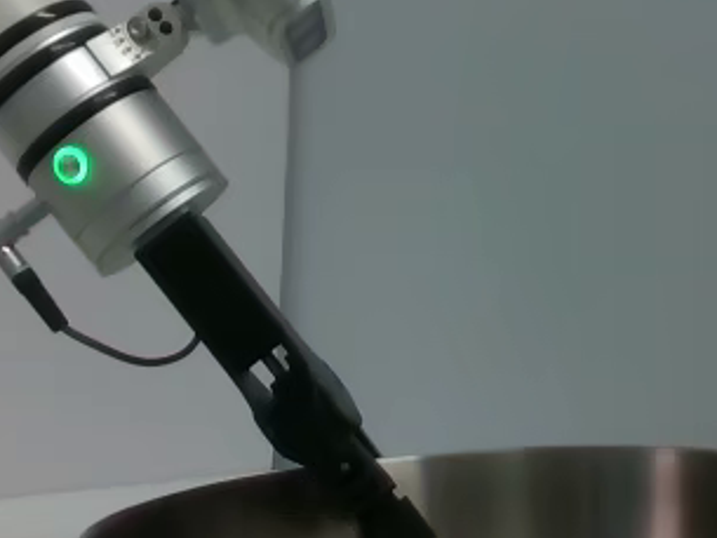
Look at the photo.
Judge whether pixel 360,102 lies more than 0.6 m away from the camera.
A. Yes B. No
A.
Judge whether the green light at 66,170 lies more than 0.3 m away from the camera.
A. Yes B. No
A.
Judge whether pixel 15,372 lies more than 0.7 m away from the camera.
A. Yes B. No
A.
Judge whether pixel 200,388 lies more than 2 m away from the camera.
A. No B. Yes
A.
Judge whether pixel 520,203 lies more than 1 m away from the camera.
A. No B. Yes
A.
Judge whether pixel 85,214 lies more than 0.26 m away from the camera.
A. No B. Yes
B.
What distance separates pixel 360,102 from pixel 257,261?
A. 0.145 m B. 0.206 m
A.
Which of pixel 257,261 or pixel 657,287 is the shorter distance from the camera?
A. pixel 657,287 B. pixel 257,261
A.
